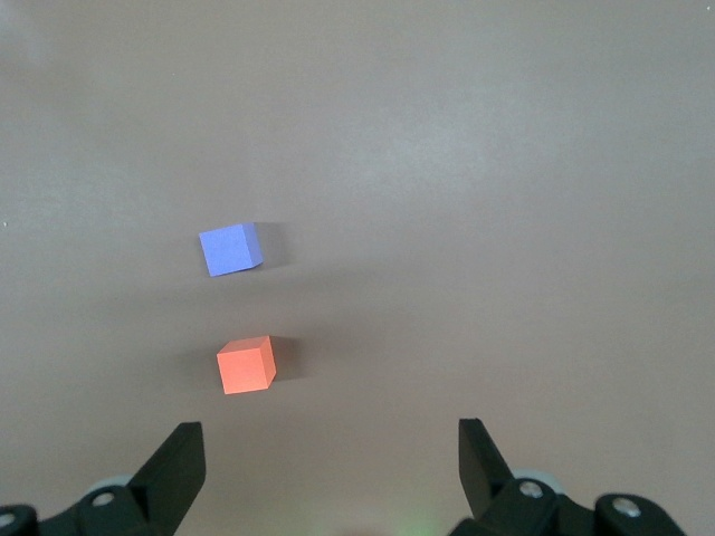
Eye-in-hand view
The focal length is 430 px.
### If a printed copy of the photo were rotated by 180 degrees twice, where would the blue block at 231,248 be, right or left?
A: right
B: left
B

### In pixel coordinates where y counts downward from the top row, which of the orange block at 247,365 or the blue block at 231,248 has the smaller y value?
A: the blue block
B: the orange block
A

